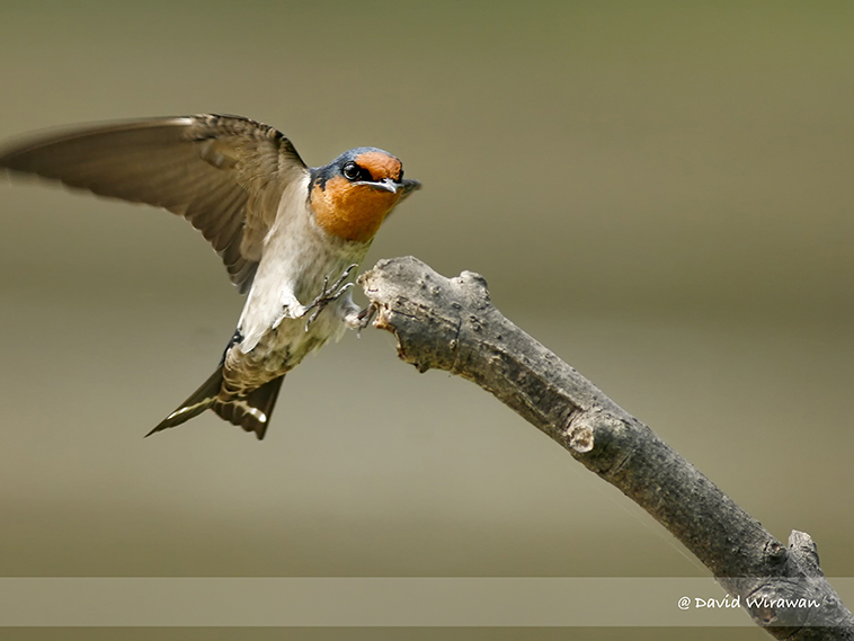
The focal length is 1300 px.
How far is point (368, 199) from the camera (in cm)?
42.6
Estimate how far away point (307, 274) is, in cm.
44.4
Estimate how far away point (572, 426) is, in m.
0.34
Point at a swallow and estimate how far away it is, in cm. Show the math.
Location: (242, 225)
Opposite edges: (73, 127), (361, 323)
Size in the image = sqrt((361 - 73)^2 + (323 - 127)^2) = 348 px
True size ≈ 12.0 cm
Depth = focal length * true size / size in the image = 1300 * 12.0 / 348 = 44.8 cm
